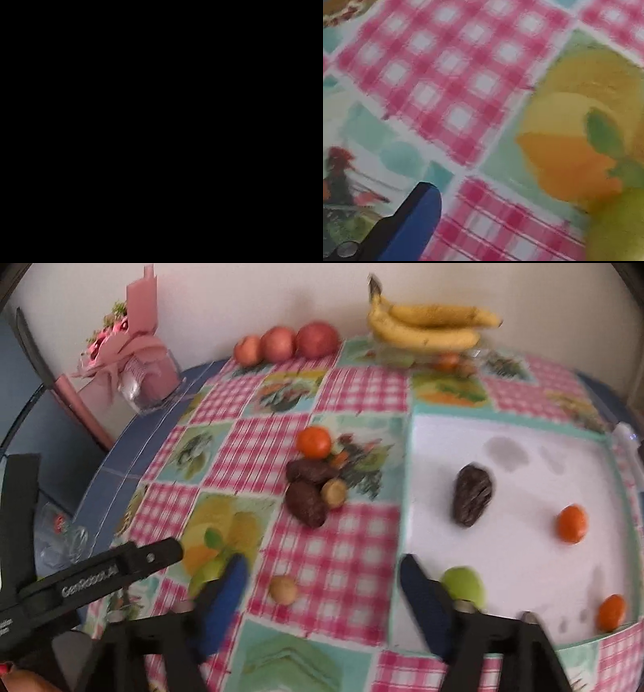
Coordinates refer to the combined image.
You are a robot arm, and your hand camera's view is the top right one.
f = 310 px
Looking at the tabletop at pixel (465, 25) and the green pear-like fruit at pixel (623, 239), the camera sits closer to the green pear-like fruit.
The range from the camera to the surface at (493, 23) is 8 inches.
The distance from the camera to the surface at (365, 82) is 8 inches.
A string stretched from the green pear-like fruit at pixel (623, 239) to the tabletop at pixel (465, 25) would measure 6 inches.
Relative to the camera, the surface at (510, 244) sits at a depth of 7 inches.
